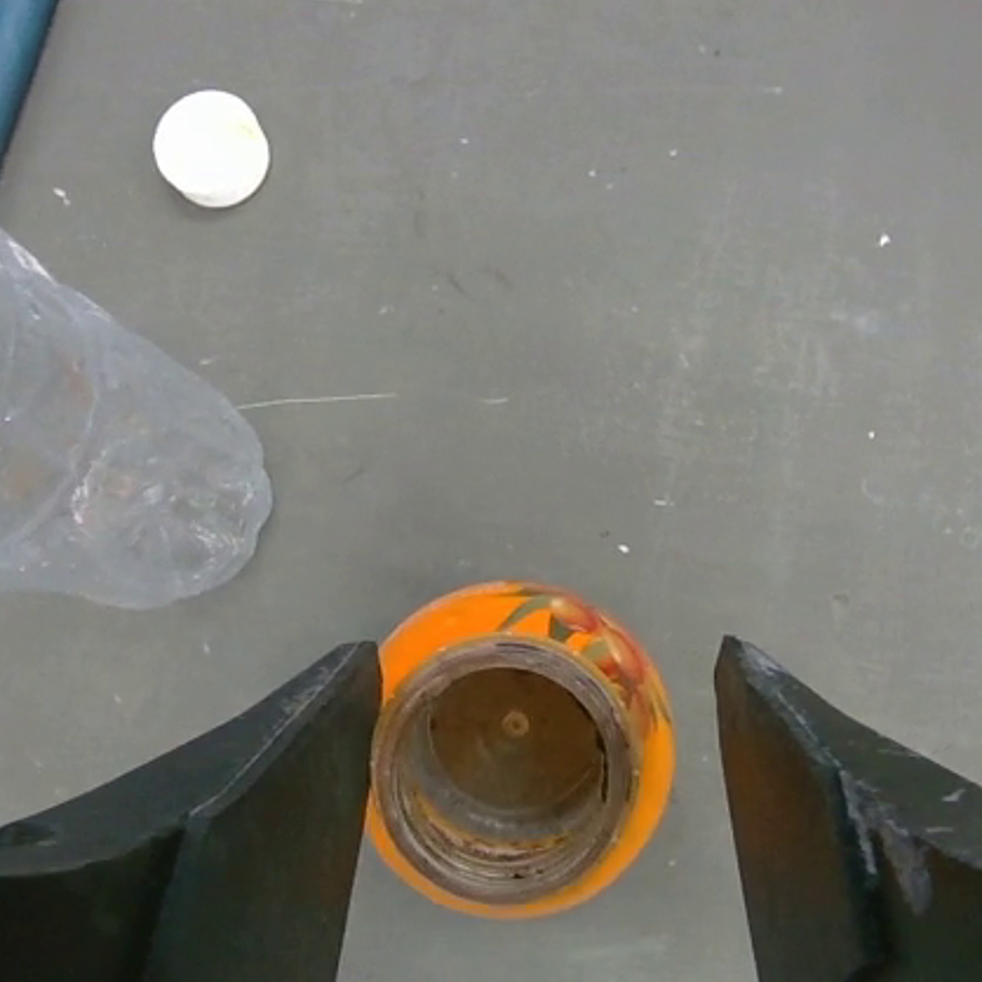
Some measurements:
1. Tell me the width of the white bottle cap at (210,146) in the real world.
Roughly 3.1 cm.
2. The white bottle cap at (210,146) is how far from the camera?
Looks like 26.3 cm.
